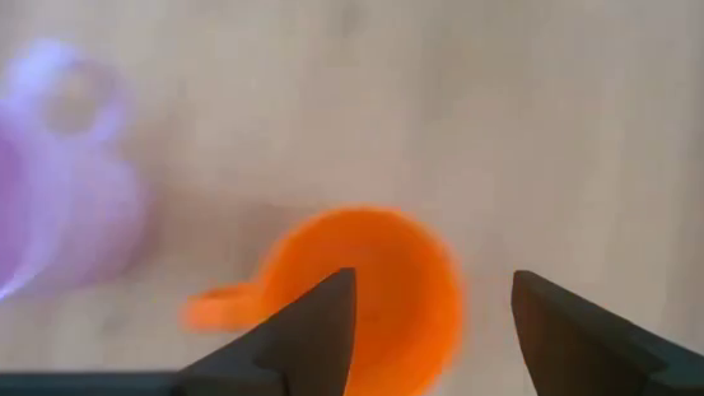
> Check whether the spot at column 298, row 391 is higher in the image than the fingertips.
no
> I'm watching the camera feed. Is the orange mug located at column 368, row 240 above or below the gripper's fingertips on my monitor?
above
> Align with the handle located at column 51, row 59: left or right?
left
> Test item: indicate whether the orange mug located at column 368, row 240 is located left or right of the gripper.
left
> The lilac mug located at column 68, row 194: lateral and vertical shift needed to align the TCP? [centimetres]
15.1 left, 0.8 up
